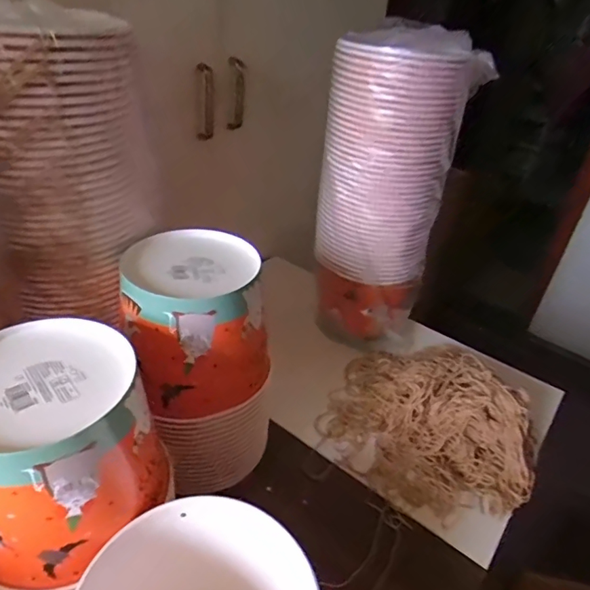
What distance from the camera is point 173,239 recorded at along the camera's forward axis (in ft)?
1.61

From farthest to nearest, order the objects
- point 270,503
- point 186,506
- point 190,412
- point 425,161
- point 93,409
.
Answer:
point 425,161
point 270,503
point 190,412
point 186,506
point 93,409

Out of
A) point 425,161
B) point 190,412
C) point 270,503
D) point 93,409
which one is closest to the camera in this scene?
point 93,409

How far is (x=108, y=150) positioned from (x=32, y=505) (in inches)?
11.50

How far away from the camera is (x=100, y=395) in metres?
0.33

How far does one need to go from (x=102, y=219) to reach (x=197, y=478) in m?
0.29

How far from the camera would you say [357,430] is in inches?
24.70

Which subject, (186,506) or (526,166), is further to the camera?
(526,166)

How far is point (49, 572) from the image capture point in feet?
1.09

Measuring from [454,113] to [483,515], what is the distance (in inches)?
18.84

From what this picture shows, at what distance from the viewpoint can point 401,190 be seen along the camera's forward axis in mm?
633

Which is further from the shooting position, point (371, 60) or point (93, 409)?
point (371, 60)

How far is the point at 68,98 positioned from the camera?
0.37 meters

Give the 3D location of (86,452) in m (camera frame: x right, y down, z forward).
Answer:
(-0.135, 0.102, 0.307)

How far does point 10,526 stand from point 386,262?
1.751ft

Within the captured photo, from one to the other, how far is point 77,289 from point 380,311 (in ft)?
1.44

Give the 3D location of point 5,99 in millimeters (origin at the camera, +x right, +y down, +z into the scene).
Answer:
(-214, -144, 349)

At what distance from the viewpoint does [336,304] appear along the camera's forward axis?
28.46 inches

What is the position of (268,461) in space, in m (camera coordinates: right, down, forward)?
(-0.032, 0.202, 0.573)

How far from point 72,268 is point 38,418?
182mm

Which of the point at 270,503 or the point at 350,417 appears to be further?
the point at 350,417

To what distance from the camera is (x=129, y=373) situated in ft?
1.12

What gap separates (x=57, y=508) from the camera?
0.31 meters
